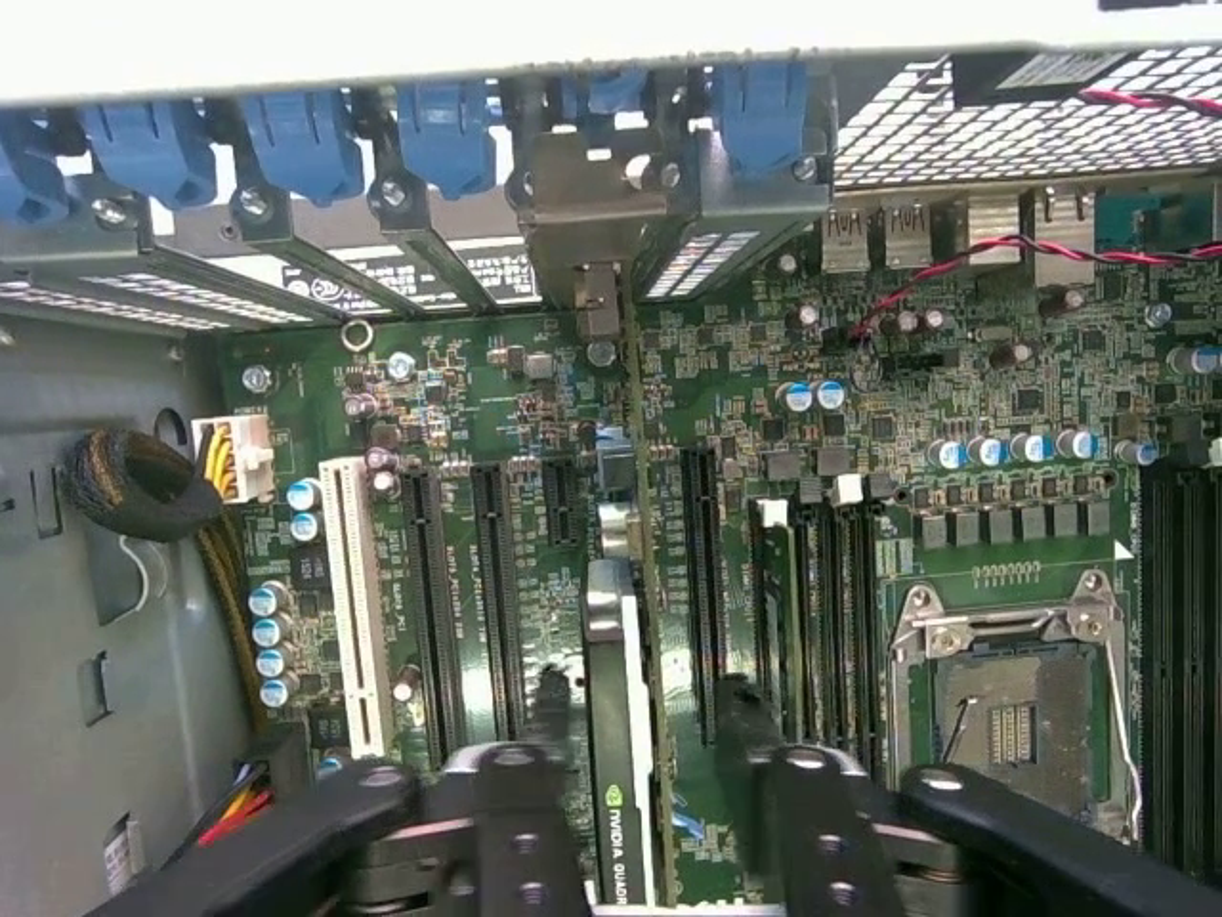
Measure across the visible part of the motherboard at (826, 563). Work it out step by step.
Actual size ≈ 27.3 cm
Opposite edges: (254, 629), (1140, 528)
Apparent size = √((1140 - 254)² + (629 - 528)²) = 892 px
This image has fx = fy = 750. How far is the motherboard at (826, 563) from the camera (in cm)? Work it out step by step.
Distance = focal length · actual size / apparent size = 750 · 27.3 / 892 = 23.0 cm
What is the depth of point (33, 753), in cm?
14.6
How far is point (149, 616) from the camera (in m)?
0.187
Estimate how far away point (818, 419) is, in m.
0.226
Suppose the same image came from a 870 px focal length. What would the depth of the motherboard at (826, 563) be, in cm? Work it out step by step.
Distance = focal length · actual size / apparent size = 870 · 27.3 / 892 = 26.6 cm
